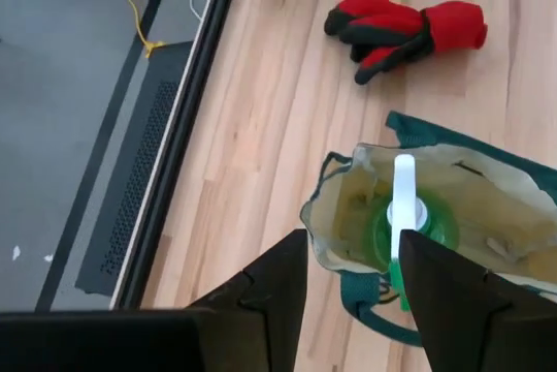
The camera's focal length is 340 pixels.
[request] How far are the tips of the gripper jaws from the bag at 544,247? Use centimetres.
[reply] 20.0 cm
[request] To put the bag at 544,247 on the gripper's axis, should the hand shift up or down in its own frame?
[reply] down
